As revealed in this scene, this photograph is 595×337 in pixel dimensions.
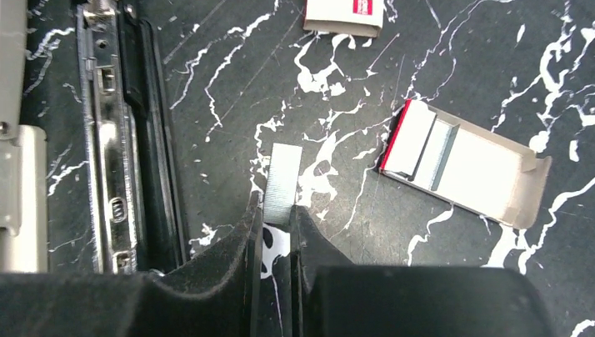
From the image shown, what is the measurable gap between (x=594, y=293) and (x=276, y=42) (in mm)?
206

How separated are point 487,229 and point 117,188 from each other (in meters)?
0.173

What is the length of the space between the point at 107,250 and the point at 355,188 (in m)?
0.113

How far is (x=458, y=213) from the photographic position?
18.1 cm

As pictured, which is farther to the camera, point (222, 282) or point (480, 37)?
point (480, 37)

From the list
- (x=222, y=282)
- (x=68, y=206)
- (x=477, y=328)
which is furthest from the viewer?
(x=68, y=206)

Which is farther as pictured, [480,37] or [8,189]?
[480,37]

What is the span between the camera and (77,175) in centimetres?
17.2

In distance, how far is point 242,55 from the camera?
0.185m

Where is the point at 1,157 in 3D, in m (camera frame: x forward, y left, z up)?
(0.150, 0.125, 0.005)

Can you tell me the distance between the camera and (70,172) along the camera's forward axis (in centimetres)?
17.2

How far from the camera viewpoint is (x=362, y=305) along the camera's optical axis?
32mm

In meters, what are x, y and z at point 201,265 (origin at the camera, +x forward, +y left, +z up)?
(0.085, 0.023, -0.023)

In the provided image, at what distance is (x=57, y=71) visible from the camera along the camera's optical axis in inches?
7.00

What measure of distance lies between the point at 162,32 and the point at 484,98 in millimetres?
171

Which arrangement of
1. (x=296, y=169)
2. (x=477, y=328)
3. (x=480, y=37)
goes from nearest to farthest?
(x=477, y=328) → (x=296, y=169) → (x=480, y=37)

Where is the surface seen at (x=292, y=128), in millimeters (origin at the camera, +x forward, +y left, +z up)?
(182, 3, 20)

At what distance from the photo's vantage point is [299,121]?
0.182 m

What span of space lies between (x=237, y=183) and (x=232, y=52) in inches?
2.65

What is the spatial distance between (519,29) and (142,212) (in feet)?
0.700

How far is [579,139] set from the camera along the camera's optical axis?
0.191 metres

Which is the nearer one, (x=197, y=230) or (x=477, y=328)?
(x=477, y=328)

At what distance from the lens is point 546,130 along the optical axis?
19.0 centimetres
